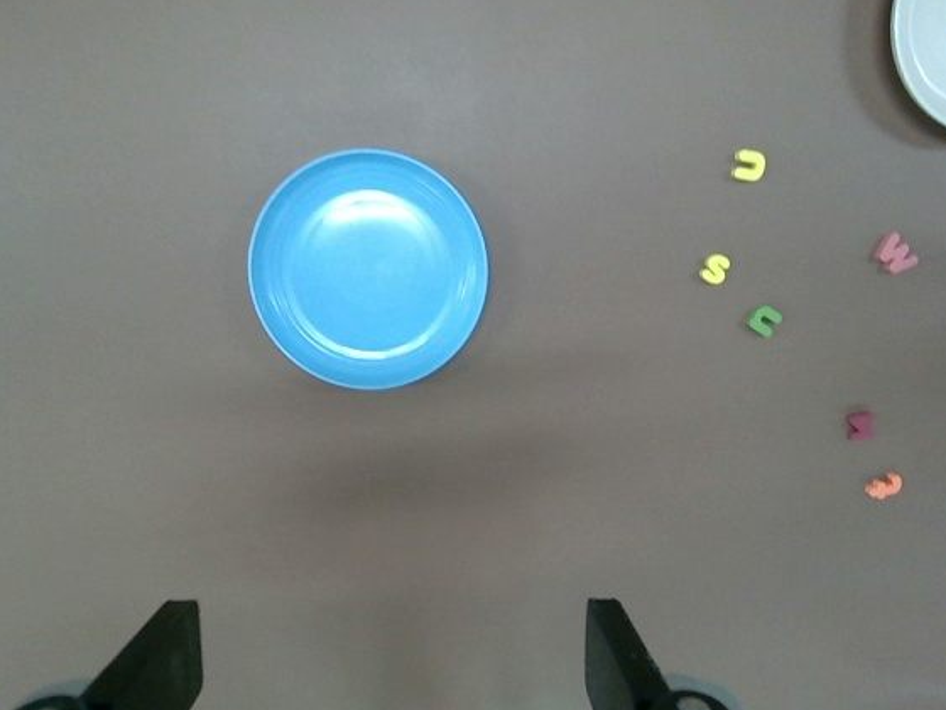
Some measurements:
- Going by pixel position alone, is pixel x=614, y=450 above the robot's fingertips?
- Yes.
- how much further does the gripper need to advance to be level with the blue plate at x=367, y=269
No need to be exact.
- 0.41m.
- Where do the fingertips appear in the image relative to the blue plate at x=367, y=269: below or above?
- Below.
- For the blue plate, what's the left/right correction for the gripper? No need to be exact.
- 0.05m left.
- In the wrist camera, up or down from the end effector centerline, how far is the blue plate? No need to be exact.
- 0.11m up.
